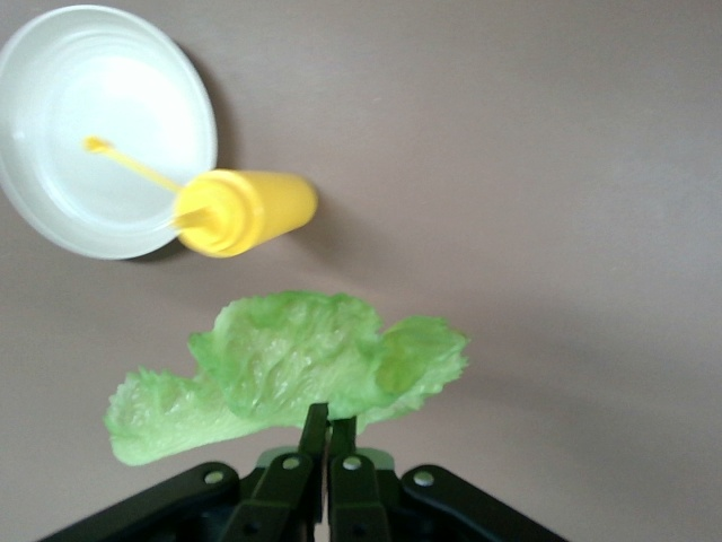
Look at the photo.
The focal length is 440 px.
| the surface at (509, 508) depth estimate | 4 inches |
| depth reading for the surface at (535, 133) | 13 inches |
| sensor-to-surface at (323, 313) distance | 6 inches |
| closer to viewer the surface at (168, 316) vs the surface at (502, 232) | the surface at (502, 232) |
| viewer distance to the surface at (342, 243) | 15 inches |
